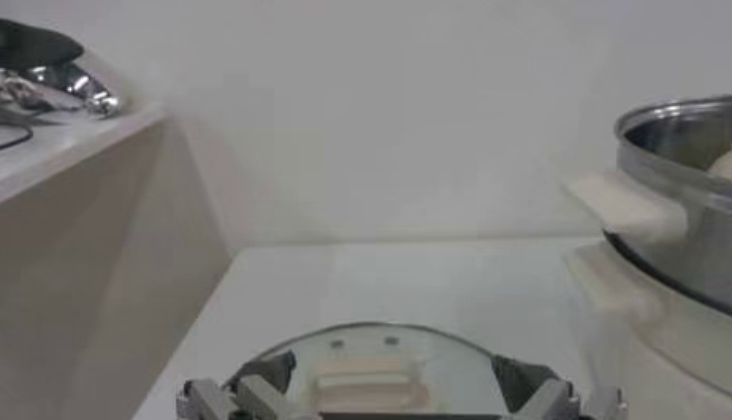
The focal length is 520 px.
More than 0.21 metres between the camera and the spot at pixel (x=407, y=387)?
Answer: yes
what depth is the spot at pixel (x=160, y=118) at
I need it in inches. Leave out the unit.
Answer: 26.7
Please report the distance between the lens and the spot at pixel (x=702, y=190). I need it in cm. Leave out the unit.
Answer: 27.9
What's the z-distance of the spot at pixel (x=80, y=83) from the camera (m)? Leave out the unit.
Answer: 0.624
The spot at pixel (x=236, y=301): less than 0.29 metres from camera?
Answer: no
